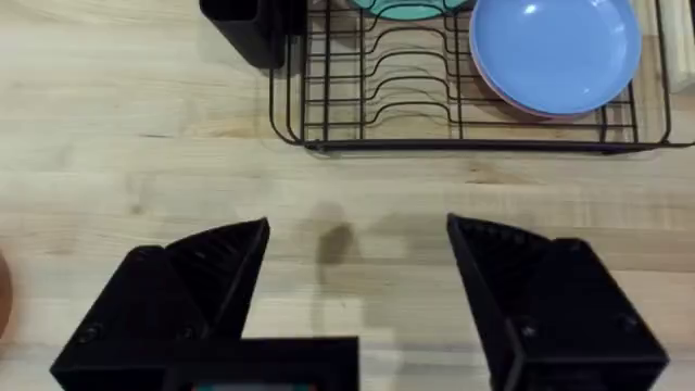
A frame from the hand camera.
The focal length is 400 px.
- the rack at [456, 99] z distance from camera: 45.9 centimetres.
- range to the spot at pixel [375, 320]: 42.2 centimetres.
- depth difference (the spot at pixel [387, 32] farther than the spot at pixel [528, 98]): 6.4 centimetres.
